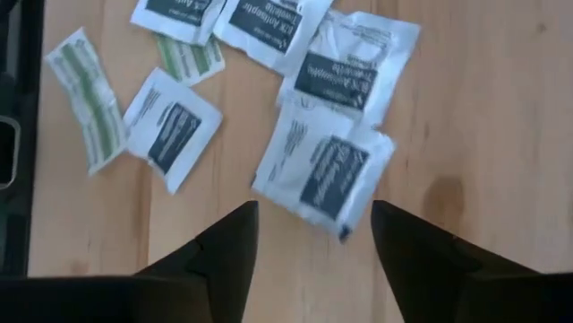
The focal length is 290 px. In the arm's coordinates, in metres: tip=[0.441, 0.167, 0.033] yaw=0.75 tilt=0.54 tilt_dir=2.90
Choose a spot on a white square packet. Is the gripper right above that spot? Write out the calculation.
White square packet: at (324, 172)
Where the gripper would land: (333, 205)
Error right in the picture ~ -0.005 m
Error up in the picture ~ 0.015 m
Picture right, in the arm's axes = (cos(yaw), sin(yaw)) = (cos(0.75), sin(0.75)) = (0.732, 0.682)
Picture up, in the arm's axes = (-sin(yaw), cos(yaw)) = (-0.682, 0.732)
Move = error right * picture right + error up * picture up = -0.005 * (0.732, 0.682) + 0.015 * (-0.682, 0.732) = (-0.014, 0.008) m
Goal = tip + move = (0.441, 0.167) + (-0.014, 0.008) = (0.427, 0.175) m
Distance to move = sqrt((-0.014)**2 + 0.008**2) = 0.016 m
Lined up (within 0.02 m)? 0.016 < 0.02, so yes
